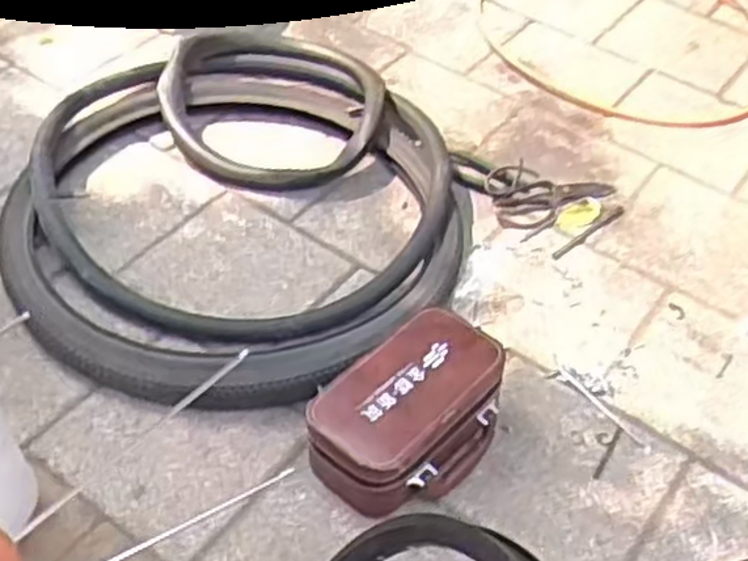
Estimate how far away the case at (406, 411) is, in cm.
102.7
